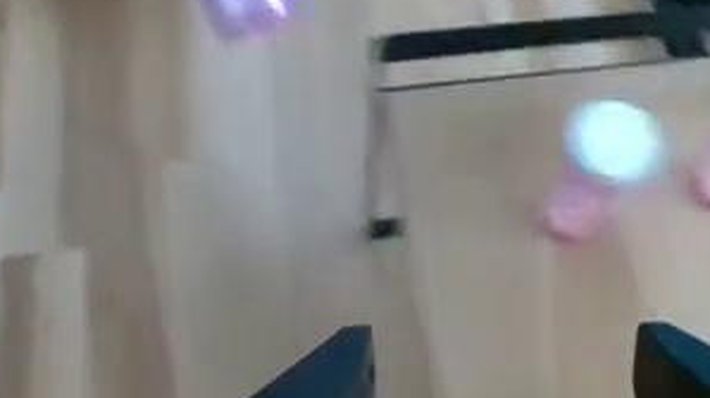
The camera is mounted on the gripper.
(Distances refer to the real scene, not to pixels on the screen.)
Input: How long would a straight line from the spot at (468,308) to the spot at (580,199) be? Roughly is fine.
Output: 2 inches
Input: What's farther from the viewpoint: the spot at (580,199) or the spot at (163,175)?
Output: the spot at (163,175)
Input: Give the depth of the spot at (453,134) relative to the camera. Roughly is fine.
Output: 12 inches
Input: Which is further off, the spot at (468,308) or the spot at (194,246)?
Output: the spot at (194,246)
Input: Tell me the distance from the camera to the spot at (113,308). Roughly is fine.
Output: 16 inches
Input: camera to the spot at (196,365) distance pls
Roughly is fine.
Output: 16 inches
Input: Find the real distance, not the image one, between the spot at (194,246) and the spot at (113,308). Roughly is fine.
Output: 2 inches
